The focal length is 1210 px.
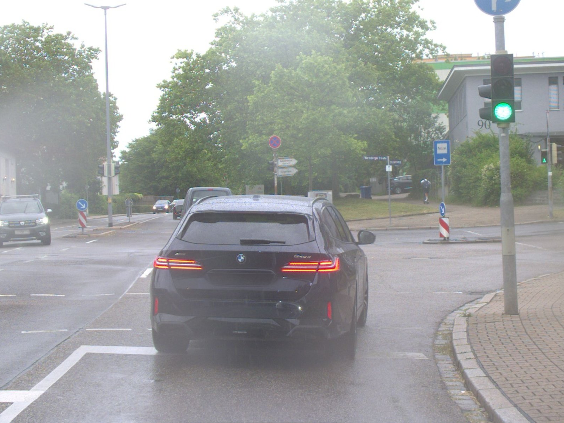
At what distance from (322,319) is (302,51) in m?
68.7

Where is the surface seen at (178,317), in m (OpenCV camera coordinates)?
(-0.87, 0.88, 10.14)

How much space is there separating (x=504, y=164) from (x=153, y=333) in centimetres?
5457

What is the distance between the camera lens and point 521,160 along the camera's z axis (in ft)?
206

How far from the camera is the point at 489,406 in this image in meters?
8.87

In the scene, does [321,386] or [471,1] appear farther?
[471,1]

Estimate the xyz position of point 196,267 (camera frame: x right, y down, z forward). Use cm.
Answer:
(-72, 46, 1018)

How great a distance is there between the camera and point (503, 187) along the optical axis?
63.1m

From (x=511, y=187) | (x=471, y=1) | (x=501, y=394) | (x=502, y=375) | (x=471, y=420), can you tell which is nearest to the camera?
(x=471, y=420)

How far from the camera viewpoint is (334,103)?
6331 centimetres

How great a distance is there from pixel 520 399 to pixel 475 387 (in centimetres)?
116

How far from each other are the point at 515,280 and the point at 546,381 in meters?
11.9

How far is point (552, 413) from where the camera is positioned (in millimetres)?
8076

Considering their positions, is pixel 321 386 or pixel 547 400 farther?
pixel 321 386

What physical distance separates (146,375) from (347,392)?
1674 mm

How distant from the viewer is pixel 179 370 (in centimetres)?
1018

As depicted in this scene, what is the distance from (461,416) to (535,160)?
56804mm

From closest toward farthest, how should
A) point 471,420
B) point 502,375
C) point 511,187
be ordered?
point 471,420, point 502,375, point 511,187

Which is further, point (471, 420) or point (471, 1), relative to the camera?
point (471, 1)

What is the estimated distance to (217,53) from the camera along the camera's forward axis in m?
75.2

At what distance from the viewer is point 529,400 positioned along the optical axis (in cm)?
865

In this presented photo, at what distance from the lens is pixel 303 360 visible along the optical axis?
9986mm

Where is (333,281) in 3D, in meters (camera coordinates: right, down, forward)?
(0.42, 0.58, 10.02)
